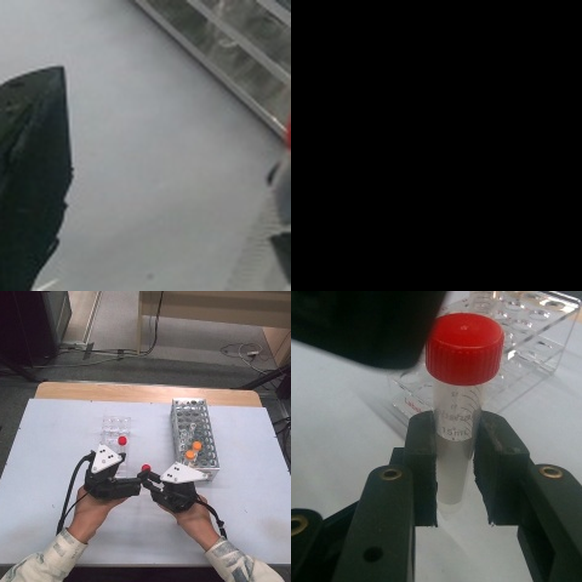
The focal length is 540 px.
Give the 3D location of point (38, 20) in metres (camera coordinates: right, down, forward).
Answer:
(-0.063, -0.074, 0.316)

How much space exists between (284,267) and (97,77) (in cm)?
18.6

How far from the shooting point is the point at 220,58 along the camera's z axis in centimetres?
28.5

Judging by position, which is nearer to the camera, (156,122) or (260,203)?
(260,203)

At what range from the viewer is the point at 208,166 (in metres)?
0.263

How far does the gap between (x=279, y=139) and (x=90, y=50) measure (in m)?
0.118

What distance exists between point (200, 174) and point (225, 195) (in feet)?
0.053

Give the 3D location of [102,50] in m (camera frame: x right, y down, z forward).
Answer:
(-0.024, -0.055, 0.307)

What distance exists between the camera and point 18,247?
0.081 meters

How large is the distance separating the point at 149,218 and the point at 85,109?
0.229 feet

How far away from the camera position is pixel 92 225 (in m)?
0.238

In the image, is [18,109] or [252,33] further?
[252,33]

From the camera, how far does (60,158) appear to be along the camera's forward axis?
9.6cm

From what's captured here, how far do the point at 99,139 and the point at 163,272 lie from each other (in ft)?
0.245

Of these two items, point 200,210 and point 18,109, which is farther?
point 200,210

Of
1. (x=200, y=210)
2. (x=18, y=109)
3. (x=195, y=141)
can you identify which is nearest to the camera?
(x=18, y=109)

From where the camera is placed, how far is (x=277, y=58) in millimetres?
251

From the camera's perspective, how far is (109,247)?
232 millimetres

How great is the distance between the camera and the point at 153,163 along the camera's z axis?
262 mm

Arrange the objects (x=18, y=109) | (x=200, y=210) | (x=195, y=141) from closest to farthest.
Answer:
(x=18, y=109) → (x=200, y=210) → (x=195, y=141)

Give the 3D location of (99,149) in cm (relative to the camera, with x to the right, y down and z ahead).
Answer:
(-2.1, 0.1, 26.3)

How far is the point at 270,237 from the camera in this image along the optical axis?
0.134m
